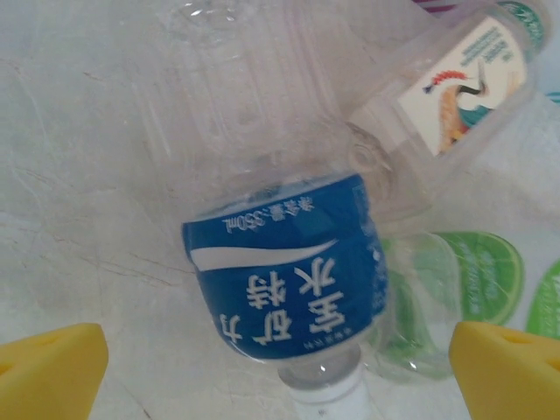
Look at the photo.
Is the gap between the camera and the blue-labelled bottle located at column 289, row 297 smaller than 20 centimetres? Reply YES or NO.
YES
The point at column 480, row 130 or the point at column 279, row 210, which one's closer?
the point at column 279, row 210
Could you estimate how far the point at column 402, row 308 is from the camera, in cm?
12.8 centimetres
